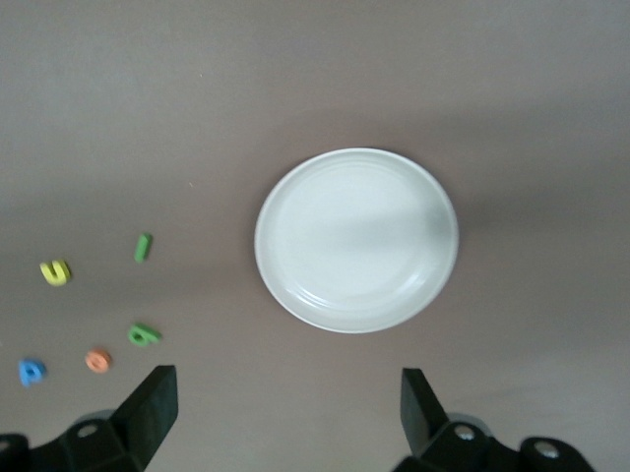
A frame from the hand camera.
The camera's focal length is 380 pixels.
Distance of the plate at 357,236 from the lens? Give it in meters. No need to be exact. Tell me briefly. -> From the lens, the plate at 357,236 is about 0.40 m away.
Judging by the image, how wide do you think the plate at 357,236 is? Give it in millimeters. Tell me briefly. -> For the plate at 357,236, the width is 199 mm.
